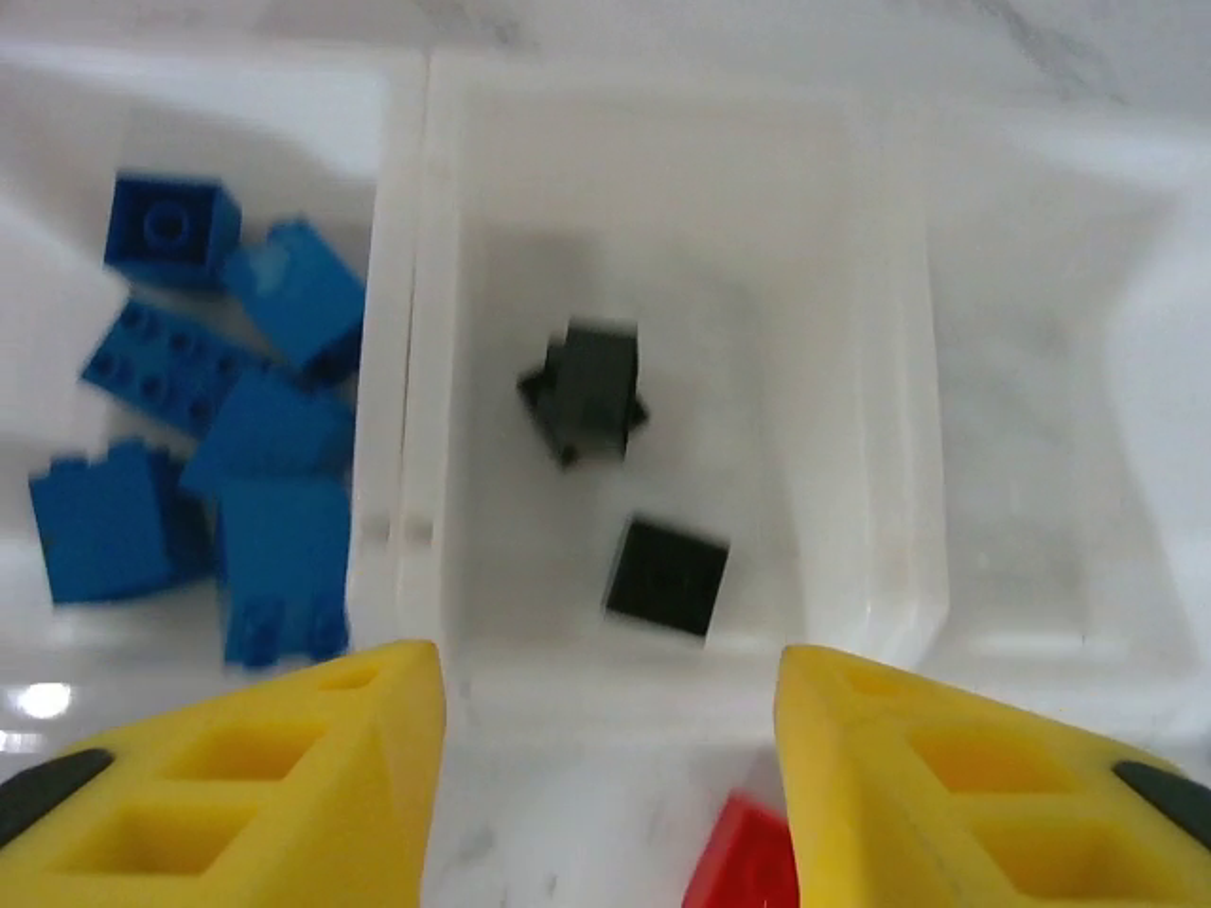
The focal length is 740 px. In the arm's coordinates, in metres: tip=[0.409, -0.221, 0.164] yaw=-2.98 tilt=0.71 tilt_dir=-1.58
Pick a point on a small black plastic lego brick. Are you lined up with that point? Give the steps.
Small black plastic lego brick: pixel (666, 577)
Spot straight below the gripper: (545, 624)
Offset right in the picture ≈ 0.036 m
Offset up in the picture ≈ 0.015 m
Picture right, in the arm's axes = (cos(yaw), sin(yaw)) = (cos(-2.98), sin(-2.98)) = (-0.987, -0.161)
Picture up, in the arm's axes = (-sin(yaw), cos(yaw)) = (0.161, -0.987)
Move = offset right · picture right + offset up · picture up = 0.036 · (-0.987, -0.161) + 0.015 · (0.161, -0.987) = (-0.033, -0.021) m
Target = tip + move = (0.409, -0.221) + (-0.033, -0.021) = (0.376, -0.242) m
Distance to move = √((-0.033)² + (-0.021)²) = 0.039 m
Lined up (within 0.02 m)? 0.039 ≥ 0.02, so no
